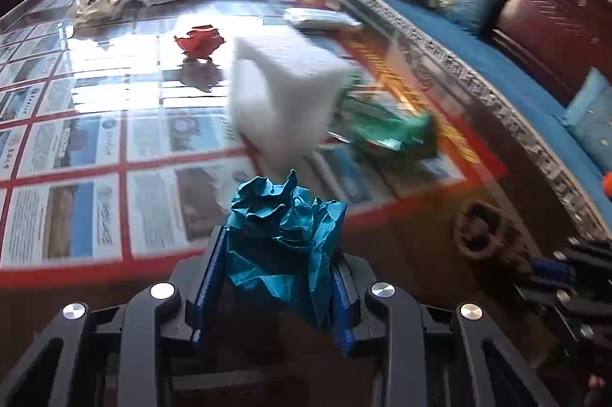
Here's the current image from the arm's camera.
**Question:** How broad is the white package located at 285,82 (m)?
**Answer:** 0.082 meters

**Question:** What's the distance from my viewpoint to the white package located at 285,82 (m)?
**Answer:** 0.181 meters

